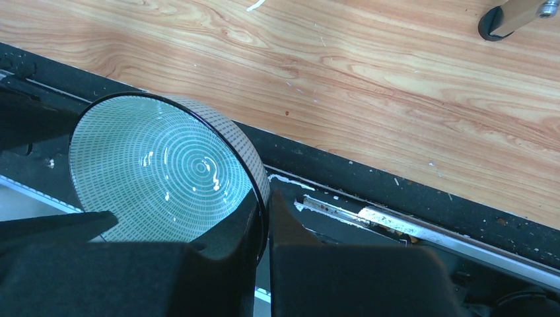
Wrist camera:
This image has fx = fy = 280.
> Along the viewing direction, how far away is pixel (101, 74) in cm?
Measured from the camera, pixel (101, 74) is 29.2 centimetres away.
> How far does pixel (249, 82) lie from the point of view of this shot in cm?
Pixel (249, 82) has a depth from the camera of 25.9 centimetres.
> Estimate, in the real 3D scene, the distance from pixel (282, 105) to pixel (111, 212). In cm, please.
The real-world distance between pixel (282, 105) and pixel (111, 212) is approximately 15.8 centimetres.
> What distance is pixel (236, 98) from the camera at in cm?
Relative to the camera, pixel (236, 98) sits at a depth of 26.4 centimetres.
> Distance from pixel (249, 82) to pixel (340, 137) in cm?
distance from pixel (340, 137) to pixel (249, 82) is roughly 9.5 centimetres
> Is pixel (489, 41) nearer the camera than pixel (111, 212) is? (yes/no)
no
> Estimate how far pixel (489, 41) lies from pixel (236, 98) in the physical scene. In cm, please.
The direct distance between pixel (236, 98) and pixel (489, 41) works out to 20.8 centimetres.
